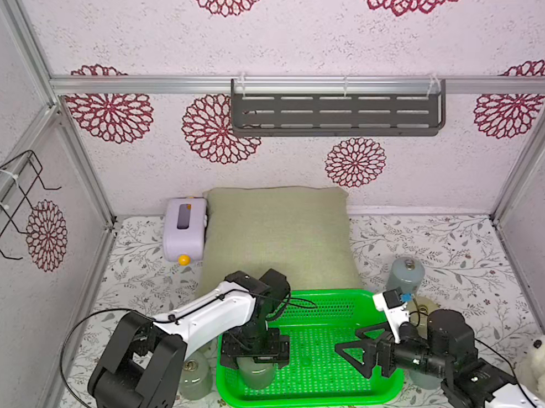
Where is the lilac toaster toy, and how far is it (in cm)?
(184, 219), 110.0 cm
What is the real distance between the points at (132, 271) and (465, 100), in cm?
96.4
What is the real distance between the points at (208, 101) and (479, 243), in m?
0.840
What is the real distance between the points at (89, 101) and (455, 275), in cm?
102.9
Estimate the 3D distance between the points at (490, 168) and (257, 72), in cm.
70.3
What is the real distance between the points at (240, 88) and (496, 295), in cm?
82.2
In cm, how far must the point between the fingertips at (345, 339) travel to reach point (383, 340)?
10.5
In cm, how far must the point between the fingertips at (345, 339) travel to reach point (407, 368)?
12.7
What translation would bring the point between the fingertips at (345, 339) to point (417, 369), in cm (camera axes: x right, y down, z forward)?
10.8, 3.3, -9.0
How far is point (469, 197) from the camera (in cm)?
124.7
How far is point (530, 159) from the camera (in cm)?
110.1
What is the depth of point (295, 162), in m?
1.144
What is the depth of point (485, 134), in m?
1.091
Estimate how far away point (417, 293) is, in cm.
106.2
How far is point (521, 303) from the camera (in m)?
1.044
